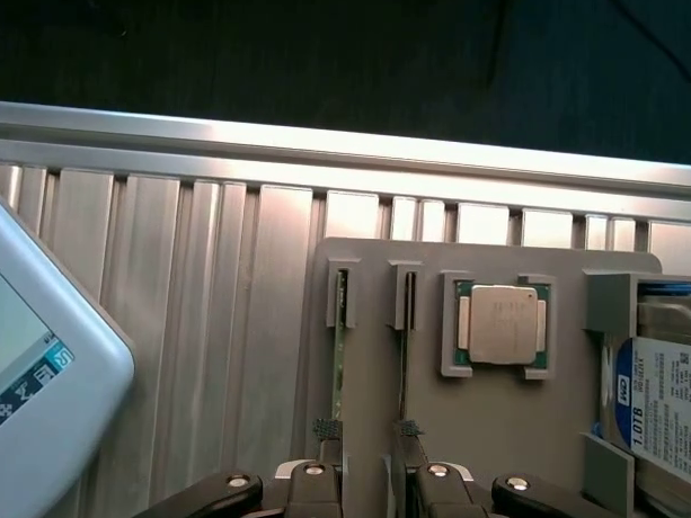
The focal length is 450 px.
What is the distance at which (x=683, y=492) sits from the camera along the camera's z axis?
0.189 metres

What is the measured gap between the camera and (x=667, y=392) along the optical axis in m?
0.200

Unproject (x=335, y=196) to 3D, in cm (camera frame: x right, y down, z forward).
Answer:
(-0.6, -3.7, 26.5)

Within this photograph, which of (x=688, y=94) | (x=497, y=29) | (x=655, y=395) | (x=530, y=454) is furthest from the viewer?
(x=688, y=94)

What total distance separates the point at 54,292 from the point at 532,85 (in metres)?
1.222

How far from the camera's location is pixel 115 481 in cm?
25.1

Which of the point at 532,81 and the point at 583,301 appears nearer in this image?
the point at 583,301

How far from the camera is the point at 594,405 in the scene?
256mm

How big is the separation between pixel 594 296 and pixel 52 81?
1298 mm

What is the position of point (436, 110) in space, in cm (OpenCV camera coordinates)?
(23.3, -37.8, 113.2)

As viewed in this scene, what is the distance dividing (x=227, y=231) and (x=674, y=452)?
0.249 metres

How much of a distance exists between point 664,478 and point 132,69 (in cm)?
127.1

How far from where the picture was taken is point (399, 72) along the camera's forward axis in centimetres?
113.6

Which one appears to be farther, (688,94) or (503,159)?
(688,94)

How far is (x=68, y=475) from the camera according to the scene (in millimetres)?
217

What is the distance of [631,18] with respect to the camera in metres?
1.188

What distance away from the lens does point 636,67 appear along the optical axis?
46.26 inches
